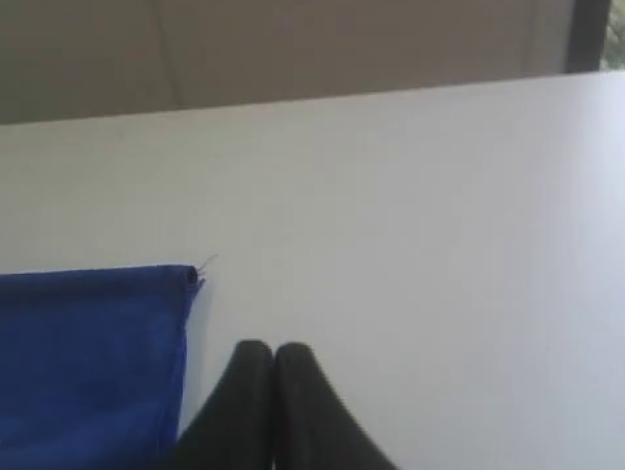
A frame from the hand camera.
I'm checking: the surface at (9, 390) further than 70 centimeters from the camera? nope
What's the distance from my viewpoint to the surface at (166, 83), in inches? 33.0 inches.
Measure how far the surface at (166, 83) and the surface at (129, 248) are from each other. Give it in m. They're about 0.370 meters apart.
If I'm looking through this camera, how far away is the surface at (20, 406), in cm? 41.1 centimeters or so.
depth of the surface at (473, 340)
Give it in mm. Roughly 427 millimeters from the viewpoint.
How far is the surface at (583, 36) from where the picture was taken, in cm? It's roughly 91.6 centimeters from the lens.
